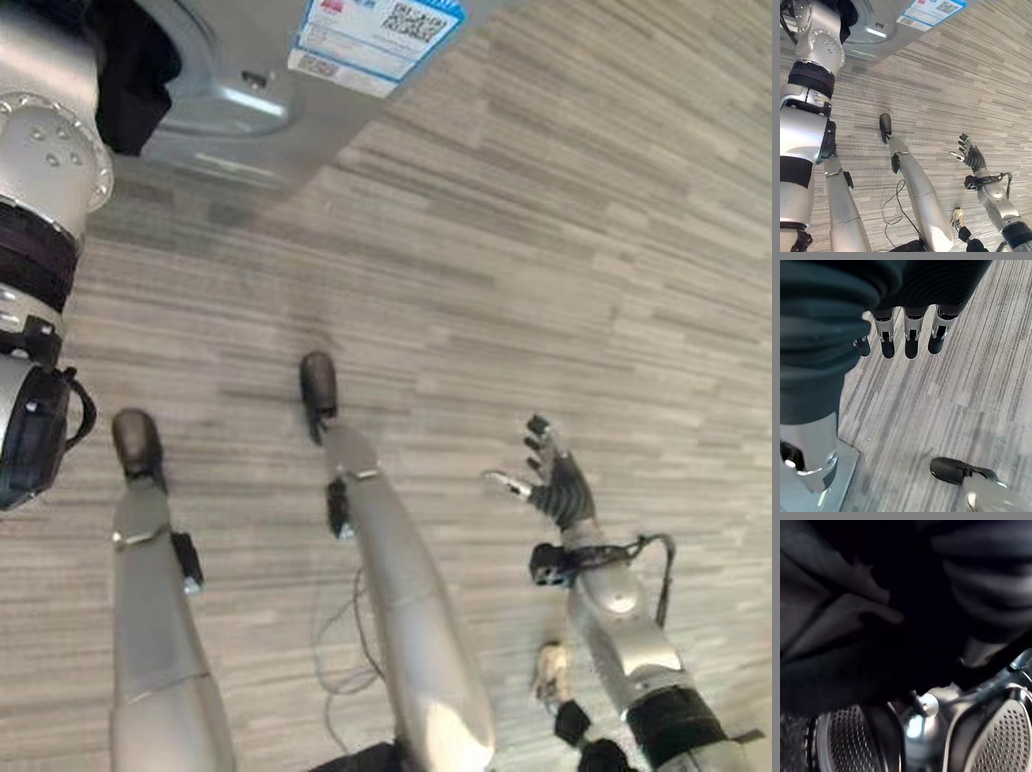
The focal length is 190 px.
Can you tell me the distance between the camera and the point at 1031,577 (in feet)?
0.245

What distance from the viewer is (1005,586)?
0.077 meters

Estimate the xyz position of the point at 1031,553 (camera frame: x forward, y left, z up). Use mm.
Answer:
(70, -45, 33)

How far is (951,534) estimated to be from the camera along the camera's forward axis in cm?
6.8

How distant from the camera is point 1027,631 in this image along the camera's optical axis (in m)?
0.073

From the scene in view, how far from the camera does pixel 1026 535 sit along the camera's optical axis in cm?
6.6

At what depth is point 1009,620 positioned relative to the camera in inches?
2.65

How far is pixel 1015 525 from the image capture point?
0.064m

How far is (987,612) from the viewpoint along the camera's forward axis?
0.064m

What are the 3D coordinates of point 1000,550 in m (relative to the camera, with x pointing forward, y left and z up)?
(0.071, -0.034, 0.034)

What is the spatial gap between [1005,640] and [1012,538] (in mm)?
35

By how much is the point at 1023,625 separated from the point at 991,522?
36 mm

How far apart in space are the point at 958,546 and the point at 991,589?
0.072ft

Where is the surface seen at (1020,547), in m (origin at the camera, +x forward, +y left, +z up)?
(0.069, -0.040, 0.035)

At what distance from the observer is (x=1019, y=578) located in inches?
2.95
